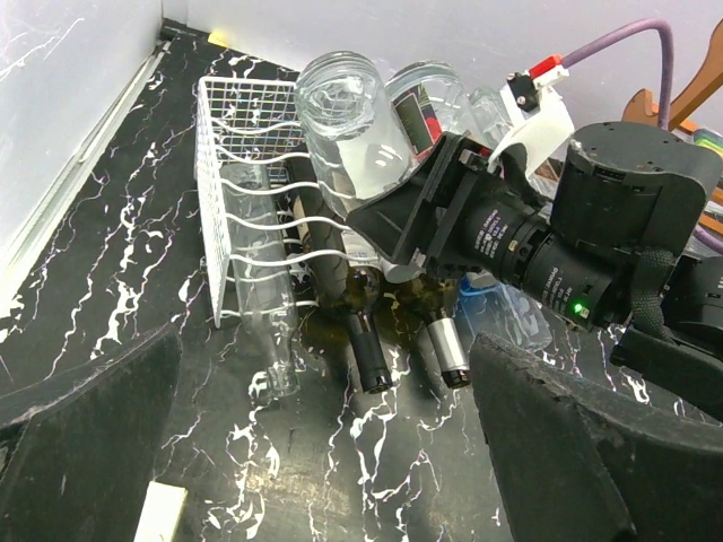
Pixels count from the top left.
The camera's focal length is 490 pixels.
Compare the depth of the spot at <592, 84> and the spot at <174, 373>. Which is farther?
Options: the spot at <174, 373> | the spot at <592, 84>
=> the spot at <592, 84>
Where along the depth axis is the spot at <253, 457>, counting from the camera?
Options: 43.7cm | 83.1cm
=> 43.7cm
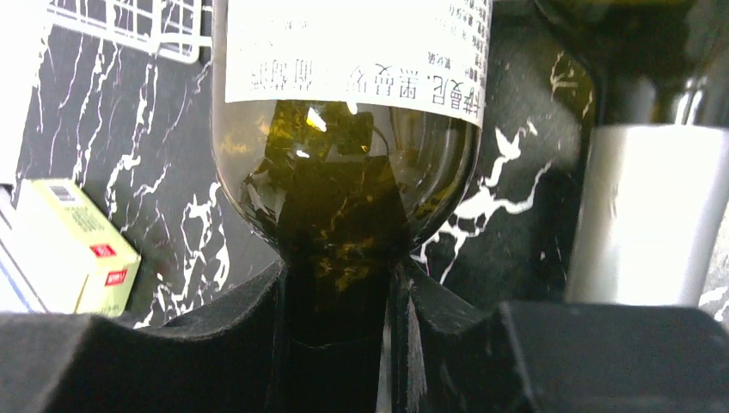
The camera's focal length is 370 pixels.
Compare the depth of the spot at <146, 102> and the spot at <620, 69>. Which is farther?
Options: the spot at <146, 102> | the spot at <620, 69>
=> the spot at <146, 102>
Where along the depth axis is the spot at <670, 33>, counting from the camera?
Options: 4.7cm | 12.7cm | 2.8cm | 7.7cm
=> 7.7cm
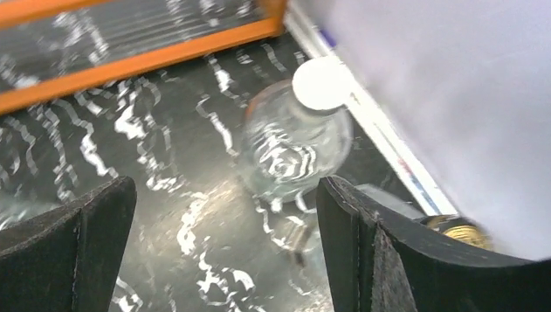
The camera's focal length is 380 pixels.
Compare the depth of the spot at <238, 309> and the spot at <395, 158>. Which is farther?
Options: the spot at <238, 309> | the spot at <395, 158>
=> the spot at <395, 158>
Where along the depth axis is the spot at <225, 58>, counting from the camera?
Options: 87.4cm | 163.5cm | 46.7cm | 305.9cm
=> 46.7cm
